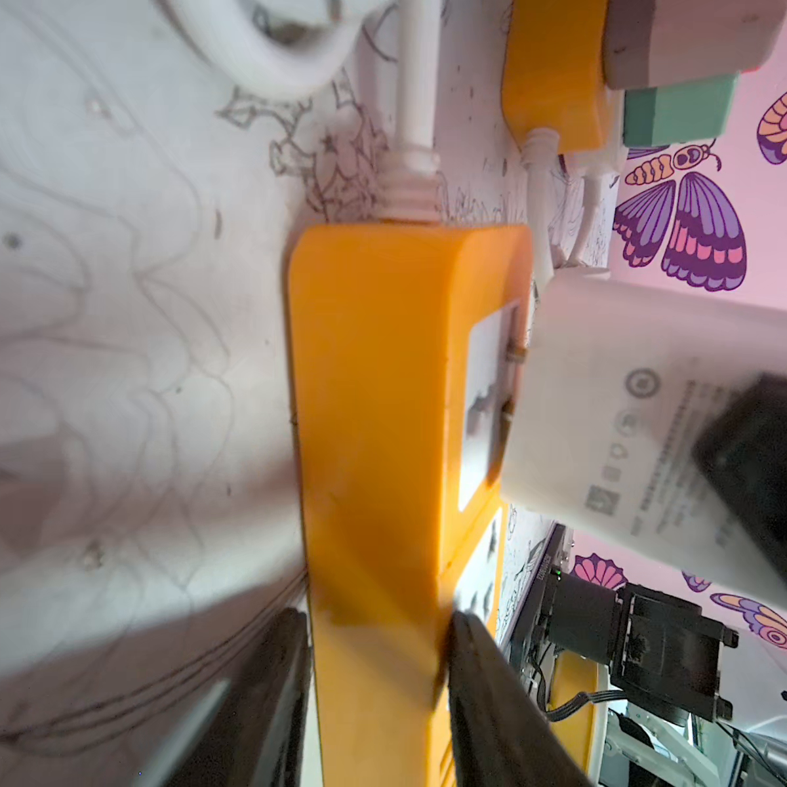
Operator: The white plug located at (656, 423) on the left side of the tool? (yes/no)
Robot: No
Operator: Teleop question: on the wrist feed, do I drive up or down to aim at the white plug located at (656, 423)?
Robot: Up
Operator: Camera frame question: should the TCP go up or down to point at the socket located at (369, 407)?
Robot: Up
Operator: Find the left/right offset of the socket located at (369, 407) relative to the tips of the gripper. Report lengths in mm.
Robot: Left 2 mm
